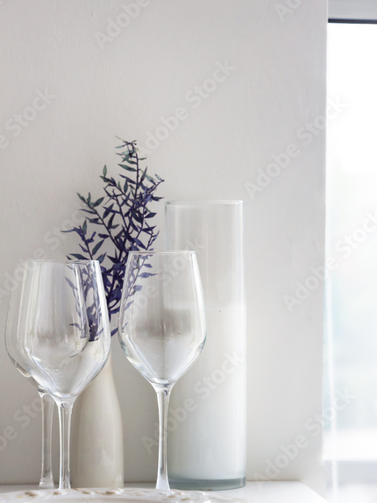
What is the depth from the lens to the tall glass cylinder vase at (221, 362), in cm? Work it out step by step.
Edge pixels: (205, 200), (206, 489)
Physical size parallel to the image plane ≈ 35.4 cm
Size in pixels = sqrt((206 - 205)^2 + (489 - 200)^2) = 289 px
Focal length ≈ 750 px
Depth = focal length * physical size / size in pixels = 750 * 35.4 / 289 = 91.9 cm
